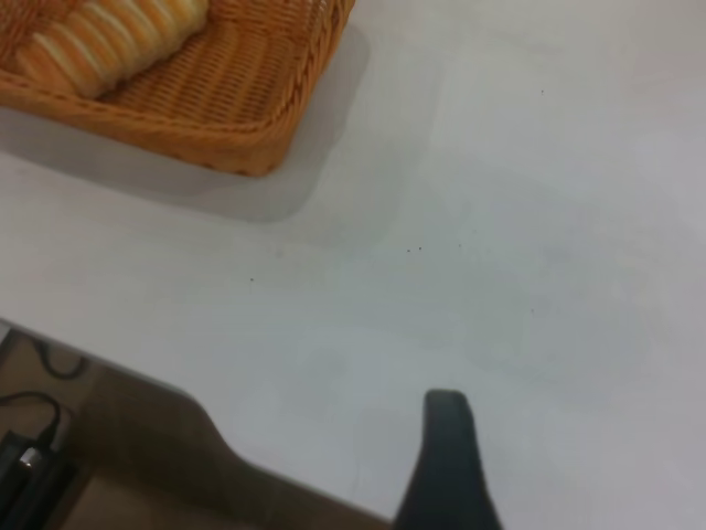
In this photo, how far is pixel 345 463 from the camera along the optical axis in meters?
0.411

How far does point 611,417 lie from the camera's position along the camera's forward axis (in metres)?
0.427

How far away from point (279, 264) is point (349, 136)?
12.0cm

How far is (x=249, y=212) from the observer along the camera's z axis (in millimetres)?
484

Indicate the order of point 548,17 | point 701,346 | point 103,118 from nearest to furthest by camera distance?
point 103,118
point 701,346
point 548,17

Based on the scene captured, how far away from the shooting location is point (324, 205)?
0.488 metres

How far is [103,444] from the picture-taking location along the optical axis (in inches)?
50.40

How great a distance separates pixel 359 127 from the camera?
518 millimetres

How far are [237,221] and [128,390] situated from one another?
95.2 centimetres

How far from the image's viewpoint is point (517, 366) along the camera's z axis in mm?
440

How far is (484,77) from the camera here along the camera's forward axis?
542 mm

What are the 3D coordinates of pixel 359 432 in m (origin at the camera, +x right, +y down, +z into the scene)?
(0.007, 0.101, 0.419)

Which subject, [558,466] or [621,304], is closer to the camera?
[558,466]

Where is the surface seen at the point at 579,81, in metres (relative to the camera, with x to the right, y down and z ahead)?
(0.186, -0.151, 0.542)

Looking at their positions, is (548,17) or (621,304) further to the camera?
(548,17)

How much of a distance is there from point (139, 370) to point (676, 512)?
341mm

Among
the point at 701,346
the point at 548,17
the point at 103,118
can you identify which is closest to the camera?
the point at 103,118

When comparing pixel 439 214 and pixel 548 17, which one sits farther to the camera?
pixel 548 17

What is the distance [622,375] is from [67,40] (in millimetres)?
441

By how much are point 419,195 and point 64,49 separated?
10.65 inches

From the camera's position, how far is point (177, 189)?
0.490m

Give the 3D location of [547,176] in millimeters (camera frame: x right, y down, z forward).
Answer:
(150, -70, 503)

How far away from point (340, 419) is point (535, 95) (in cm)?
30.0
